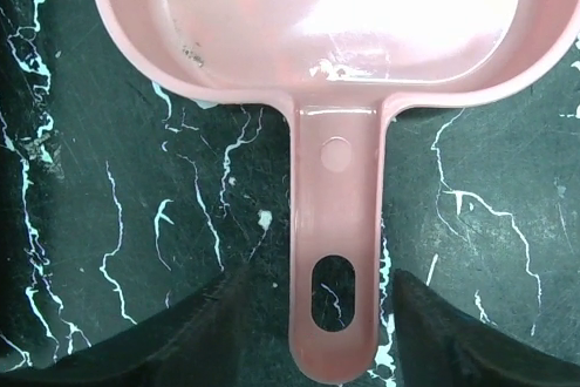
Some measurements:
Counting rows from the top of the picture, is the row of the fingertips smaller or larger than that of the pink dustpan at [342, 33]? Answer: The row number is larger for the fingertips.
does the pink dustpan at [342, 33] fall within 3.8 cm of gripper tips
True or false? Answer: false
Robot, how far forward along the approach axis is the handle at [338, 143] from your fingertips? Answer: That'd be 1.8 cm.
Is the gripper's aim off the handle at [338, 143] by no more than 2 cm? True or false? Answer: false
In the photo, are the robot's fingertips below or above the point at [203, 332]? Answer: In the photo, the robot's fingertips are above the point at [203, 332].
